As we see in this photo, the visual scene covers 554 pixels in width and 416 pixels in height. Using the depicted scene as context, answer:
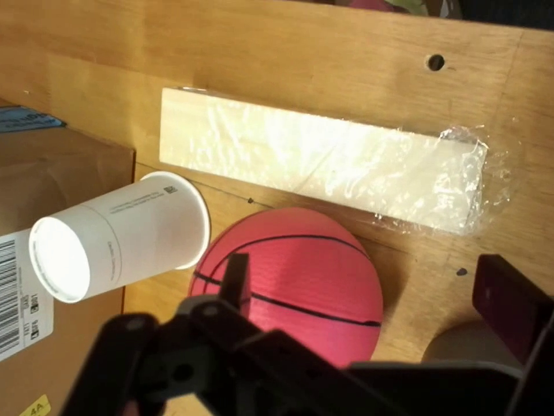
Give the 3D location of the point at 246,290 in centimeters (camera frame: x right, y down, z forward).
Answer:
(-1.0, 2.7, 13.7)

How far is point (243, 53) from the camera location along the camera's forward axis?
304mm

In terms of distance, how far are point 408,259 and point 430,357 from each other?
0.063m

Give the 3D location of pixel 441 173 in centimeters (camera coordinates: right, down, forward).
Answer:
(9.2, -1.9, 23.6)

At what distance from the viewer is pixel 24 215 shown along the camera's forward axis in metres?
0.297

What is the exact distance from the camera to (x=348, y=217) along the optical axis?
11.59 inches

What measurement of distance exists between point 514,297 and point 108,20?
1.184 feet

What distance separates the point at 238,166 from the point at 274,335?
0.668ft

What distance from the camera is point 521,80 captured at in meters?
0.228

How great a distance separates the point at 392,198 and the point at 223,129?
0.121 m

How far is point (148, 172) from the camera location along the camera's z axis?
0.374 metres

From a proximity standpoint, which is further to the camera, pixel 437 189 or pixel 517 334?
pixel 437 189

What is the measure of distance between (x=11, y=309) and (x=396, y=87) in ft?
1.010

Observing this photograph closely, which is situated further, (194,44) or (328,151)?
(194,44)

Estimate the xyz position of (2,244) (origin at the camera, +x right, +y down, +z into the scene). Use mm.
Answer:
(-184, 25, 287)

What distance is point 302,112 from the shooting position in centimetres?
26.8

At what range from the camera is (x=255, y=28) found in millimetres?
296

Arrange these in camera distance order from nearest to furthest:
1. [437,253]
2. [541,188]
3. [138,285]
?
1. [541,188]
2. [437,253]
3. [138,285]

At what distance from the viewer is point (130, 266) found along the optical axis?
11.66 inches

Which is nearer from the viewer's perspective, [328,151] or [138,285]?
[328,151]

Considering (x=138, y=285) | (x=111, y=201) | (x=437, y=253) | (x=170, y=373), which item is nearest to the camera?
(x=170, y=373)

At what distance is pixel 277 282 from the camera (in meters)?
0.206

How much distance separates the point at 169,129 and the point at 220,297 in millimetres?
206
